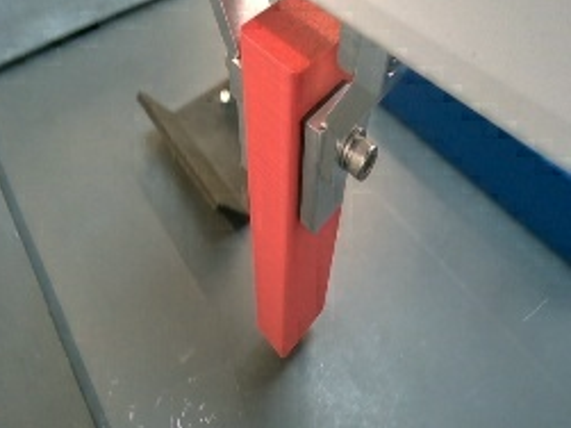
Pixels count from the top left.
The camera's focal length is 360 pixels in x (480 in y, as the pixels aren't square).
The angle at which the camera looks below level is 50°.
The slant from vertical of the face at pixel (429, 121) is 2°.
